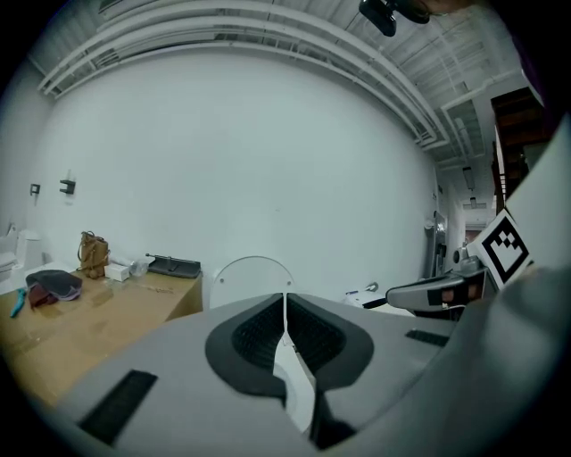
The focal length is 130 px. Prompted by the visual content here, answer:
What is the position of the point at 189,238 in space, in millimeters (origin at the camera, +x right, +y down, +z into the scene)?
(-511, 57, 639)

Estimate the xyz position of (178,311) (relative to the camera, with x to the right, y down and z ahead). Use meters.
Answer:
(-0.365, 0.291, 0.351)

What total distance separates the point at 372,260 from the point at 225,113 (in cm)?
153.8

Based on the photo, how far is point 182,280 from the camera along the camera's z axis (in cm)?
52.6

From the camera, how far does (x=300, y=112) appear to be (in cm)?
81.5

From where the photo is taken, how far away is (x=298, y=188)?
0.810 meters

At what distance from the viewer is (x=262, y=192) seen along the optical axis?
0.751 meters

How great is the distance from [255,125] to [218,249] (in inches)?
31.20

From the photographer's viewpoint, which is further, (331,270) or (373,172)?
(373,172)

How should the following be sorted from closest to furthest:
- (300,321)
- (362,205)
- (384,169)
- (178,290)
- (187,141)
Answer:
1. (300,321)
2. (178,290)
3. (187,141)
4. (362,205)
5. (384,169)

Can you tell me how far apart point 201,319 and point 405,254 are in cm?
178.8

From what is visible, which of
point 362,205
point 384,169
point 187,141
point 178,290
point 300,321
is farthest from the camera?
point 384,169

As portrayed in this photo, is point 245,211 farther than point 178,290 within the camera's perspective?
Yes

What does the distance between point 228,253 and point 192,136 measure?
740 mm

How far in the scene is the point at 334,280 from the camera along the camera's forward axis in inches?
34.83

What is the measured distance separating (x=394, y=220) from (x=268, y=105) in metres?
1.463

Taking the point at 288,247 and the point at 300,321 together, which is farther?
the point at 288,247

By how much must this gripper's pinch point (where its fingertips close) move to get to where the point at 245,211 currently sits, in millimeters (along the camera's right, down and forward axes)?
(-221, -143, 614)

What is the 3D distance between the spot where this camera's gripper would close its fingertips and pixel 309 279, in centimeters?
79.0

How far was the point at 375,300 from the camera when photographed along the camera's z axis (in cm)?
76.0

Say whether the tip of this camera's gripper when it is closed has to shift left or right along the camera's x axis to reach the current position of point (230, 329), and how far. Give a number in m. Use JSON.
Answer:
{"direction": "left", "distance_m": 0.035}

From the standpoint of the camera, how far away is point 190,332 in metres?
0.049

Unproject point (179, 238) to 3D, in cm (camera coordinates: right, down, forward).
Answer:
(-56.6, 5.7, 62.3)

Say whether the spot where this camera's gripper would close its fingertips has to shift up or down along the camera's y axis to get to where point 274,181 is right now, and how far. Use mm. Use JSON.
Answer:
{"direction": "up", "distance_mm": 328}

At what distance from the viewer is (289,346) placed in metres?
0.488

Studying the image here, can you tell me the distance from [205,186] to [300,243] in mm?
633

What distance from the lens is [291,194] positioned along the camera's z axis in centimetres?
79.8
